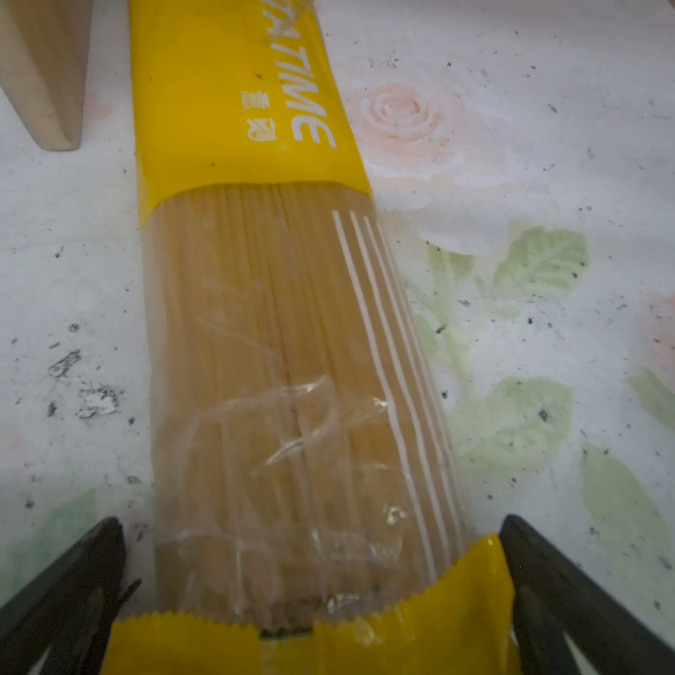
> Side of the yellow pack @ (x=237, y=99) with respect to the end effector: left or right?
Left
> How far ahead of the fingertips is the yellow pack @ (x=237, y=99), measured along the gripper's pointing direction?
8.0 centimetres
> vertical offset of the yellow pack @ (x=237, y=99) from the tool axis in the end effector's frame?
Up: 9.4 centimetres
